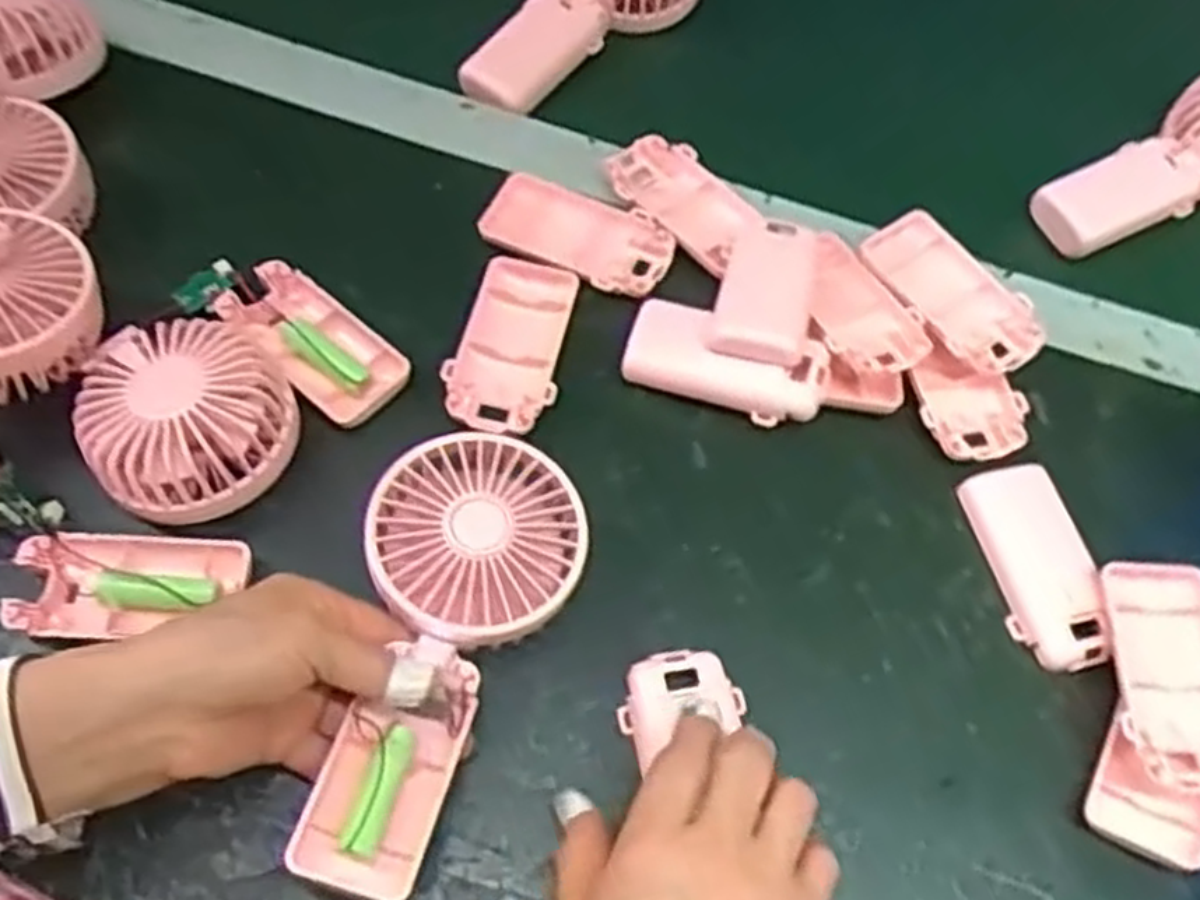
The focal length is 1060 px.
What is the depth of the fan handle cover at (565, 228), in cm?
53.8
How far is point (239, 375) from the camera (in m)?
0.45
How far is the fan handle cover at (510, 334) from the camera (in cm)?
50.6
